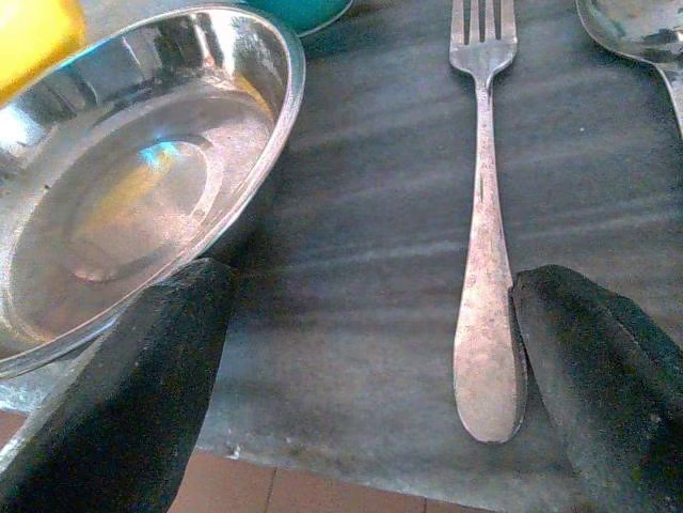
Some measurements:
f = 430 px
distance from the point at (650, 251) to the point at (518, 39) in centimeters? Leave out the unit.
9.0

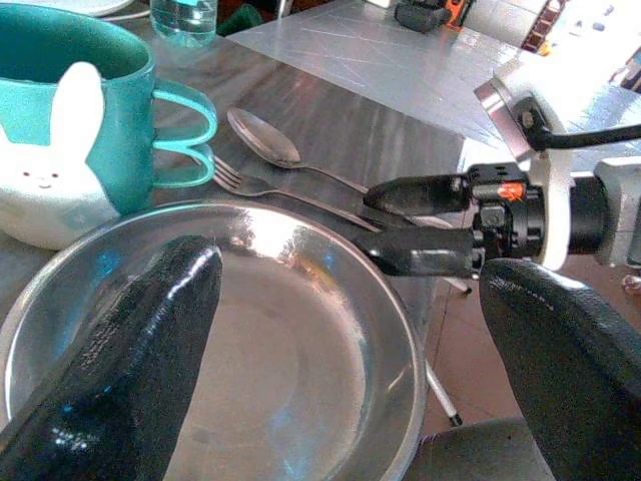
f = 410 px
distance from the point at (76, 71) to the point at (103, 322) in centimeters? Leave out the unit.
12.0

